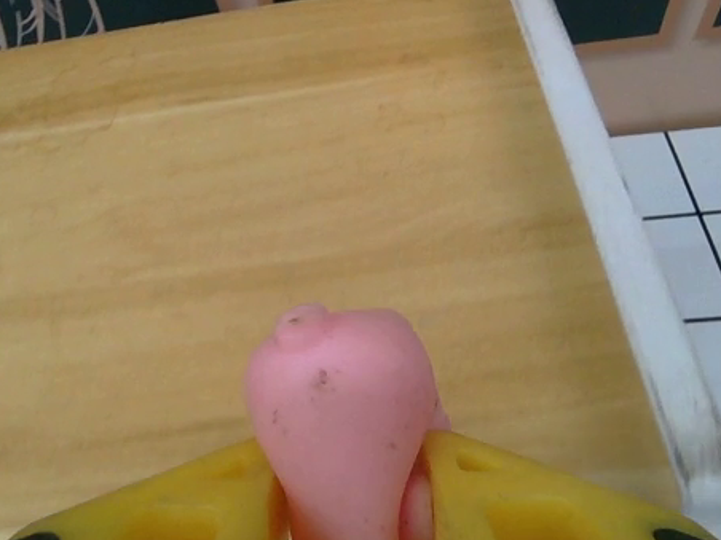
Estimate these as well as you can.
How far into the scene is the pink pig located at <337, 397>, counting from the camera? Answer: ~76 mm
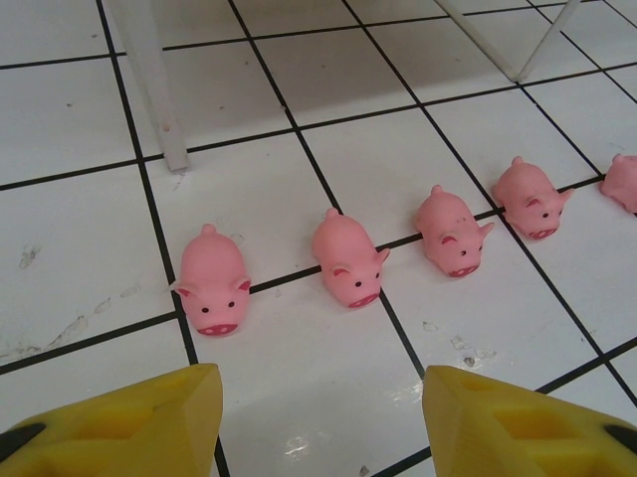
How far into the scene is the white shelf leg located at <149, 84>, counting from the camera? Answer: ~177 mm
